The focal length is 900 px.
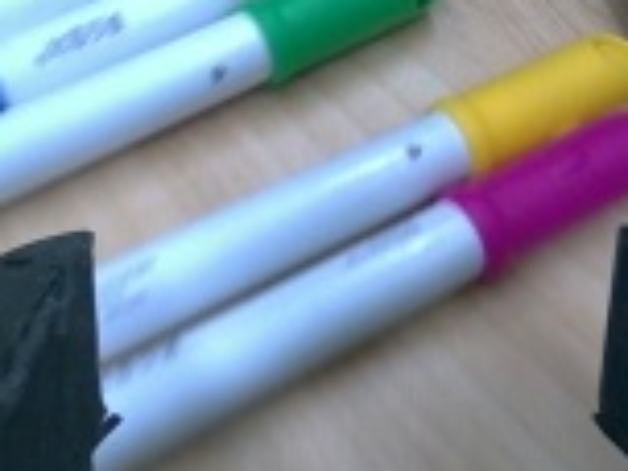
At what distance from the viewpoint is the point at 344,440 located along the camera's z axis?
14.9 cm

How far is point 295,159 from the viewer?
0.176 m

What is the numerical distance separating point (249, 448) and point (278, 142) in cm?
6.2

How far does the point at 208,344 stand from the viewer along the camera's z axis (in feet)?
0.456

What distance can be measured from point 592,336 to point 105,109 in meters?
0.097

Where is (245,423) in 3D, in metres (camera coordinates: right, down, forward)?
(-0.011, 0.031, 0.149)

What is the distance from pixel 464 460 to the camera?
0.149 metres

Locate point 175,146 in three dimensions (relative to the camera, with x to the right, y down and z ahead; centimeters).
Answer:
(-2.7, -1.7, 17.5)

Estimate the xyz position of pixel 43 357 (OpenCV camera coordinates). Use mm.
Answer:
(-23, 11, 77)

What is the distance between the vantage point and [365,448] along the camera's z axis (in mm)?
148

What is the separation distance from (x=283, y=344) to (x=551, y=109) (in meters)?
0.070

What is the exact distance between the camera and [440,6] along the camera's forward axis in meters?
0.201

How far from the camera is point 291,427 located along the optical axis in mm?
149

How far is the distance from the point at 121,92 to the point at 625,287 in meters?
0.100

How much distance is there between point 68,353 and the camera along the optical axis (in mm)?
84

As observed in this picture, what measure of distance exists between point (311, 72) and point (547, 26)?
5.5cm

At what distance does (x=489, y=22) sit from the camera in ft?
0.656

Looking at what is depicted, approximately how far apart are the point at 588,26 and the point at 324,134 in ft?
0.224
